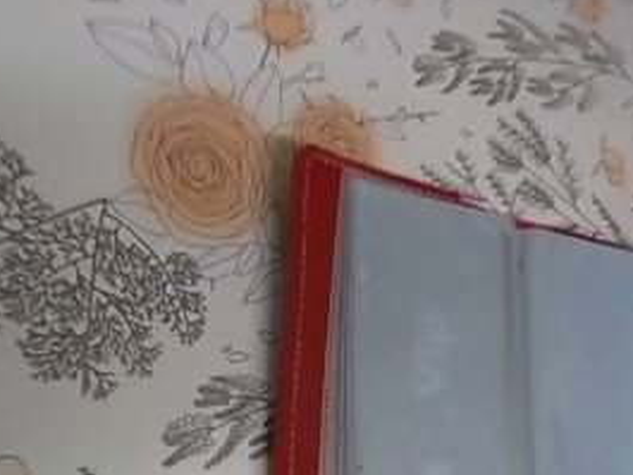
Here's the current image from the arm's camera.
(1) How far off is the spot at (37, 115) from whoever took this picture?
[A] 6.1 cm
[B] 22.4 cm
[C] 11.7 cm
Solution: B
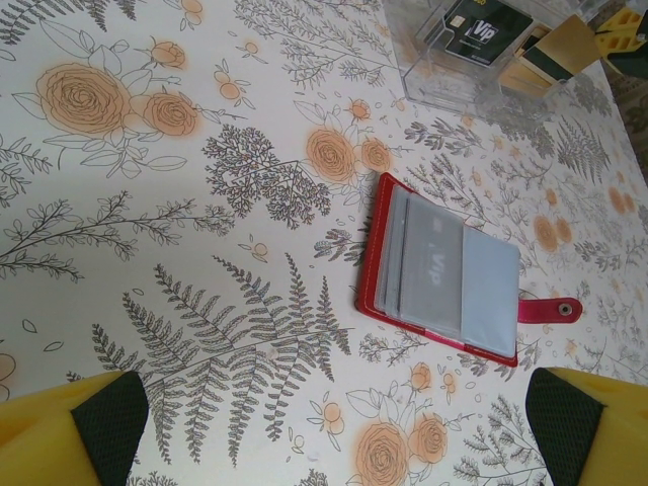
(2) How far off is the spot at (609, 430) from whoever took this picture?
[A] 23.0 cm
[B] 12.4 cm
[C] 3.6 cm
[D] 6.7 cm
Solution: D
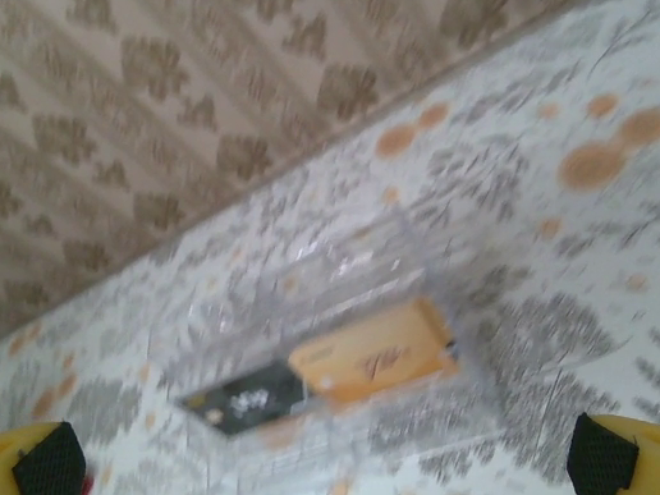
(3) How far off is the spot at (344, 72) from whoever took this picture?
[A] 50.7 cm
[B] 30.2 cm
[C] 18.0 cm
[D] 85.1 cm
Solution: A
